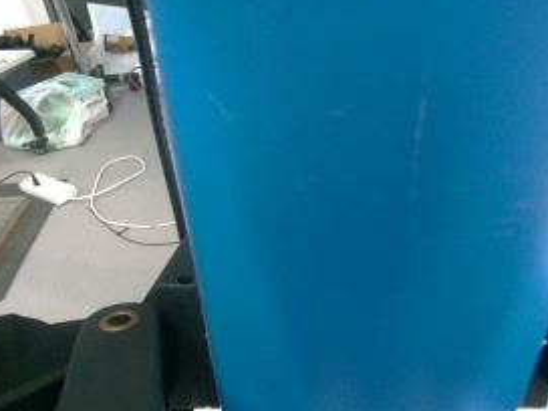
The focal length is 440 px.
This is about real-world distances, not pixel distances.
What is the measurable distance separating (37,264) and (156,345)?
4.612ft

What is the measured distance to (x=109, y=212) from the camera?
58.52 inches

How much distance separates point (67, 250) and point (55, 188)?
0.365 meters

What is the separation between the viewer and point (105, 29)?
343.2 centimetres

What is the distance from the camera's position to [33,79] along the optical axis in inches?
95.64

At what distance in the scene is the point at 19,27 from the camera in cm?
297.5

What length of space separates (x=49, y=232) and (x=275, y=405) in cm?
154.0

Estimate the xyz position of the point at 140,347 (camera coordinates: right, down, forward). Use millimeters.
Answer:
(-20, 22, 68)

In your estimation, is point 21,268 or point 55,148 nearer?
point 21,268

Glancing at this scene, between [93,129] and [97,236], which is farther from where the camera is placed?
[93,129]

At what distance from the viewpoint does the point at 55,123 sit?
2.025m

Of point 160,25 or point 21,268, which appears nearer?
point 160,25

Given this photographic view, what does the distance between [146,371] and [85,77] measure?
2619 millimetres

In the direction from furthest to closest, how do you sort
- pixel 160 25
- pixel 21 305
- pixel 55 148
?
pixel 55 148 → pixel 21 305 → pixel 160 25

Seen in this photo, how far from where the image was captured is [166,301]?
8.2 cm

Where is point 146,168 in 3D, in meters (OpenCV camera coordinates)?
(-0.489, -0.142, 1.720)

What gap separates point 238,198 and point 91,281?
4.213 feet

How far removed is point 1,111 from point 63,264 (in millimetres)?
1056

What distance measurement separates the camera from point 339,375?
2.35 inches

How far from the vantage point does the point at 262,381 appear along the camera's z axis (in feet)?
0.210

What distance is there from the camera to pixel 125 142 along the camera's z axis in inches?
76.52

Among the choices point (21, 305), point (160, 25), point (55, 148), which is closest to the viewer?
point (160, 25)

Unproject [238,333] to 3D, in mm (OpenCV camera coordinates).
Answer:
(-5, 18, 61)
